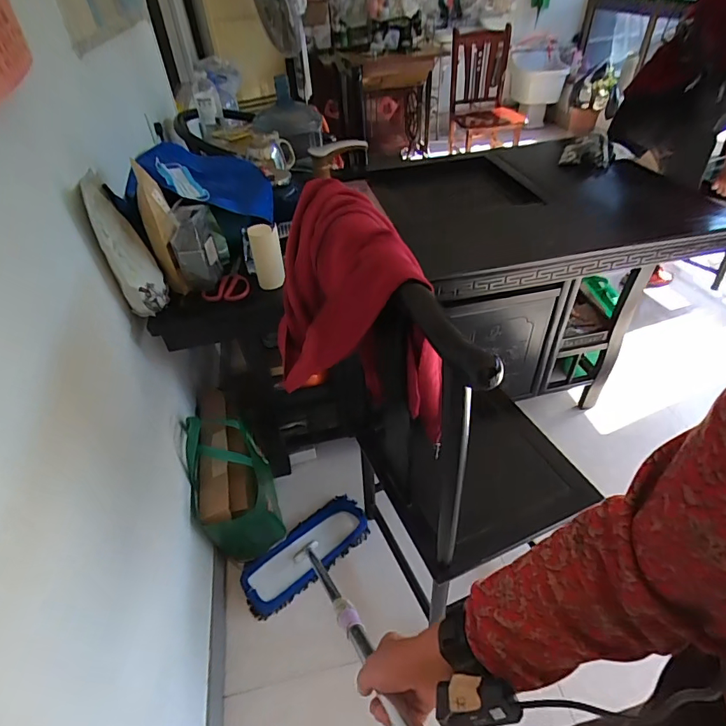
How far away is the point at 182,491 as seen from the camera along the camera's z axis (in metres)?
1.136

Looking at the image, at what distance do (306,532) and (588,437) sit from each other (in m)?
1.026

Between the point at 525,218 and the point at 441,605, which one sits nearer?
the point at 441,605

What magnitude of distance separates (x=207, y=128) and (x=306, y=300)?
1569mm

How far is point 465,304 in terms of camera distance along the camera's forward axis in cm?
119.1

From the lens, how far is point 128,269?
93.0 centimetres

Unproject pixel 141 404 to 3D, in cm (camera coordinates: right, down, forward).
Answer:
(-50.6, 9.4, 105.2)

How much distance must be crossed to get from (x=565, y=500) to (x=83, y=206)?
108.5 centimetres

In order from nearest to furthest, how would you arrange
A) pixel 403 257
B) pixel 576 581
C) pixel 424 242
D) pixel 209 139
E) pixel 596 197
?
pixel 576 581
pixel 403 257
pixel 424 242
pixel 596 197
pixel 209 139

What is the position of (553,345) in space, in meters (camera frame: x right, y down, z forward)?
(0.590, -0.054, 1.428)

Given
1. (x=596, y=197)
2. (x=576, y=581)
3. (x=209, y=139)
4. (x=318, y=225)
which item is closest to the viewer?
(x=576, y=581)

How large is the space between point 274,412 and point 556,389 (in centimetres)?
94.9

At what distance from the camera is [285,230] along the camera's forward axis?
124.1 cm

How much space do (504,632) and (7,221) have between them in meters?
0.875

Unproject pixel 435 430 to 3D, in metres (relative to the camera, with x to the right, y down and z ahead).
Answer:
(0.117, 0.110, 0.747)

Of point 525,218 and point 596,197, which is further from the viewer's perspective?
point 596,197

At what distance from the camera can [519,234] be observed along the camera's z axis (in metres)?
1.403

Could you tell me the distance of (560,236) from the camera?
149.8 cm

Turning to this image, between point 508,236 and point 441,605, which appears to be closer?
point 441,605

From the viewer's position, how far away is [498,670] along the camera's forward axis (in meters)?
0.397

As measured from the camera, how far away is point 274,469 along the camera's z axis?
1.527 m

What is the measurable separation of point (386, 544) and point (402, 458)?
396 millimetres

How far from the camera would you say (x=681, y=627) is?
289mm
